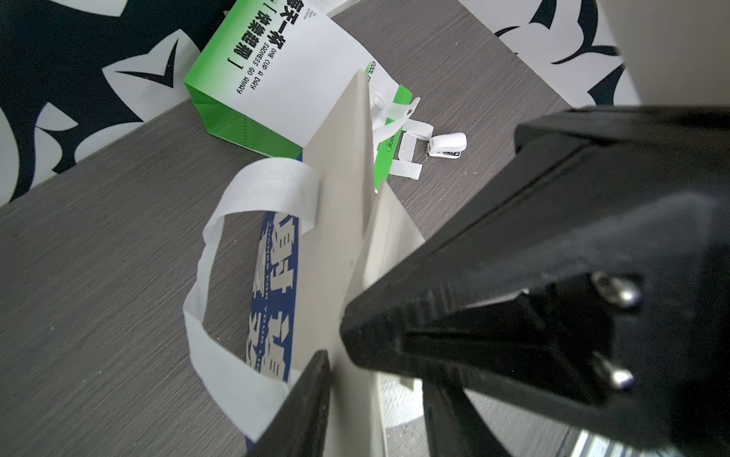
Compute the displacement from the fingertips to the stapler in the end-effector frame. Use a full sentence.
The move that takes the tool tip to the stapler, in its own frame, is 12.1cm right, 0.1cm up and 35.4cm forward.

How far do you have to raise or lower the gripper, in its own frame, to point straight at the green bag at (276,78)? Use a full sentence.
The TCP, moving up or down in the gripper's own frame to center on the green bag at (276,78), needs to go 9.1cm up.

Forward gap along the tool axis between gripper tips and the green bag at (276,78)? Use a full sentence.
The forward distance from the fingertips along the gripper's axis to the green bag is 30.2cm.

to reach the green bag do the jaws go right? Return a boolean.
false

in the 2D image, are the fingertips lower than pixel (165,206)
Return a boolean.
True.

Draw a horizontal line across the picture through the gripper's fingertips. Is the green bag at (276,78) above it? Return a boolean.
True.

